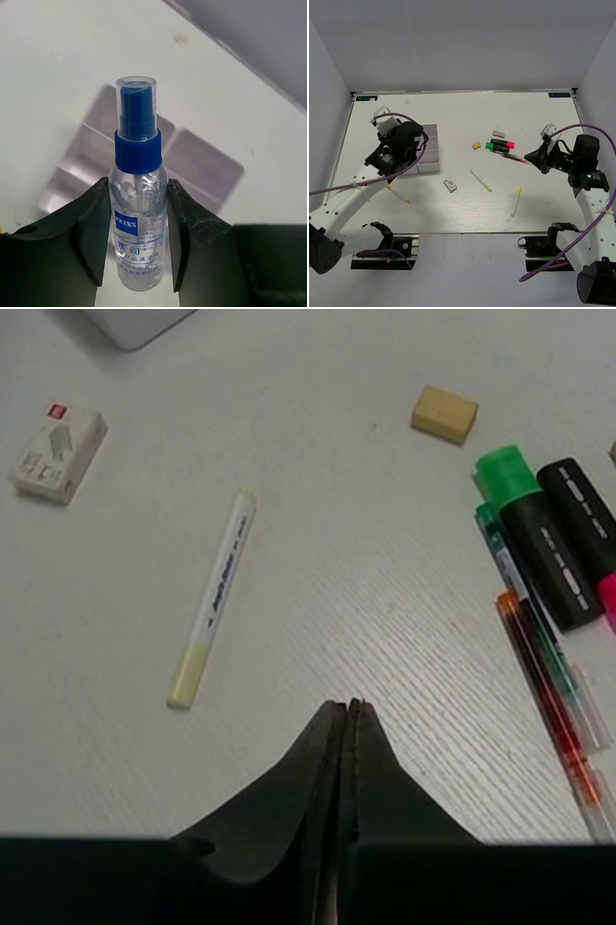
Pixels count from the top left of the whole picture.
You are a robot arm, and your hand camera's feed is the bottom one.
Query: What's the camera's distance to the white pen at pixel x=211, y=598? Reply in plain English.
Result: 36.5 cm, roughly.
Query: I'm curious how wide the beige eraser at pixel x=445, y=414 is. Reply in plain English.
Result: I'd say 3.4 cm.
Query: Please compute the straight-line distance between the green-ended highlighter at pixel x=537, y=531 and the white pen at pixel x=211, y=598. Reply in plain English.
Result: 17.1 cm
